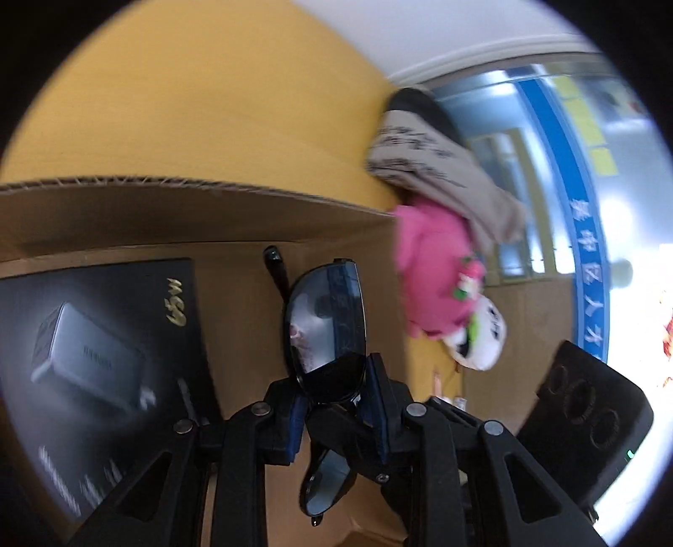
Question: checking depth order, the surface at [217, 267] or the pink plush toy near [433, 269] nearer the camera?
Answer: The surface at [217, 267].

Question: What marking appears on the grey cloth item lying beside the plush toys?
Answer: The grey cloth item bears dark printed lettering.

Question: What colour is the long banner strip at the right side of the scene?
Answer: The long banner strip is blue.

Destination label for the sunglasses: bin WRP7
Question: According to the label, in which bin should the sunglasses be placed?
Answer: The sunglasses should be placed in bin WRP7.

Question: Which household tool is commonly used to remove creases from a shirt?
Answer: A clothes iron

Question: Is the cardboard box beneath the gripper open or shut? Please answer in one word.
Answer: Open

